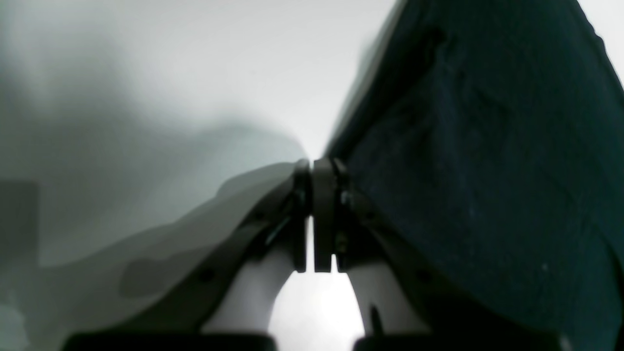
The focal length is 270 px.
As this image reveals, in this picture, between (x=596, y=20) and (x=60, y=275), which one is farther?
(x=596, y=20)

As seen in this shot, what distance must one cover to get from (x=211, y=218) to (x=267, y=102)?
59mm

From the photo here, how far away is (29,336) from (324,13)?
0.600 feet

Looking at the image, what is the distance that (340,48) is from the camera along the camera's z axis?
0.14 meters

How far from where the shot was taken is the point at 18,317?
89mm

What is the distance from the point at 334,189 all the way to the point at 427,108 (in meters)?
0.09

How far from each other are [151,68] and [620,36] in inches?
16.64

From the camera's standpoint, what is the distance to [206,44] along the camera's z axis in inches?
4.60

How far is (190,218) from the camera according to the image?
11.2 cm

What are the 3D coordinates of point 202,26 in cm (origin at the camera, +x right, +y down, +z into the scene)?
(-5.1, -6.7, 11.6)

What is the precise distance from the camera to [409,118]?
5.72 inches

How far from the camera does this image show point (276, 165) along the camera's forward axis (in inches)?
4.93

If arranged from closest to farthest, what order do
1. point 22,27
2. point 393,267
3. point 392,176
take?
point 393,267, point 22,27, point 392,176

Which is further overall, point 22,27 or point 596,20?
point 596,20

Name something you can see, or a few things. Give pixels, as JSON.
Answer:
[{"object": "dark cloth", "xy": [487, 146]}]

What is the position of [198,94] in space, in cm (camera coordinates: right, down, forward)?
(-5.1, -3.6, 11.4)

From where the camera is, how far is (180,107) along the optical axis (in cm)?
11.1

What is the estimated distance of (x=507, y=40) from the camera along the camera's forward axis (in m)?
0.18
